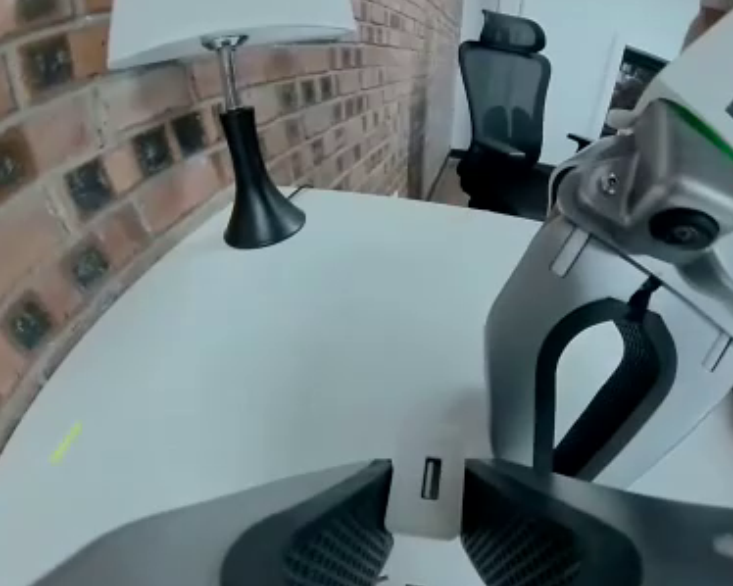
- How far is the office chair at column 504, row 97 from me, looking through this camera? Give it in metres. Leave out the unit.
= 1.055
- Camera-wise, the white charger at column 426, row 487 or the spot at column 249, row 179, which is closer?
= white charger at column 426, row 487
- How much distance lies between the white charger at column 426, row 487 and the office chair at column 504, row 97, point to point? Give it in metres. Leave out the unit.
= 1.434
